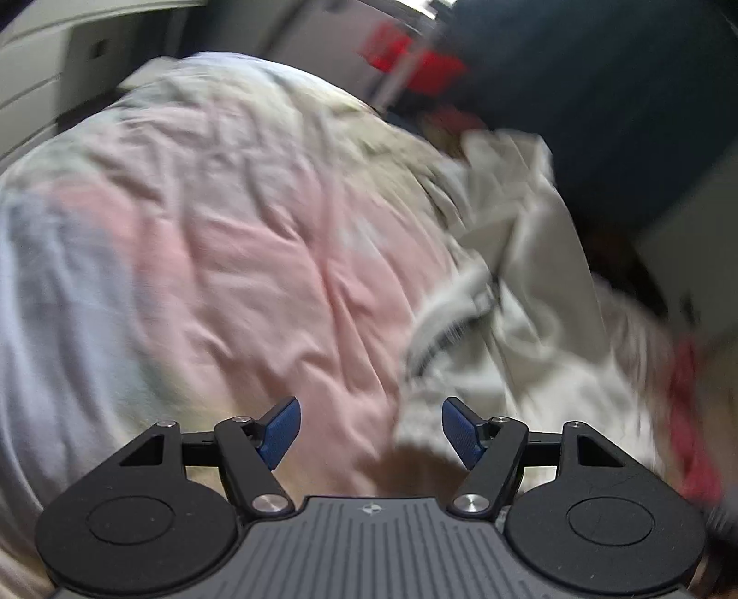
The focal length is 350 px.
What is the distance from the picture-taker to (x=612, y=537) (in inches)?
1.64

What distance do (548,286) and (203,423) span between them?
1.386 feet

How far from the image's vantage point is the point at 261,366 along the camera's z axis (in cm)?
21.9

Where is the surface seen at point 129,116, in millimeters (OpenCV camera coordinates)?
(-266, -222, 256)

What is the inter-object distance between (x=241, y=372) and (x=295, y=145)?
0.954 feet

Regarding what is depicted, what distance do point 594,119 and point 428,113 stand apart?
91.4 cm

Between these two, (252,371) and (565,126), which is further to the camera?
(565,126)

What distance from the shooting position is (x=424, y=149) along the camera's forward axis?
0.573 metres

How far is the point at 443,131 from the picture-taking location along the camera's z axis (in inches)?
48.35

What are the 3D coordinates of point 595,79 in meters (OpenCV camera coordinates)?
(1.093, -1.187, 1.110)

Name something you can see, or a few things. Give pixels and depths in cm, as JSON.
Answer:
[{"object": "garment", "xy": [530, 295], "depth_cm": 41.9}]

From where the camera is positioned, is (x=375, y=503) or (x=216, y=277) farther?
(x=216, y=277)

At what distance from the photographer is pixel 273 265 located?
268 millimetres

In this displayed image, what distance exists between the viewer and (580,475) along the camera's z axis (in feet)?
0.205

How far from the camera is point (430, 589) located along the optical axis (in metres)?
0.039

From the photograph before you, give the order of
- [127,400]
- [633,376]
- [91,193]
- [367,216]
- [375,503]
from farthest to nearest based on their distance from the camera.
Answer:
[633,376], [367,216], [91,193], [127,400], [375,503]

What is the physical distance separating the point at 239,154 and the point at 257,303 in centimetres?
18.2

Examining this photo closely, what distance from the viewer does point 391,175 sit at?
480 mm
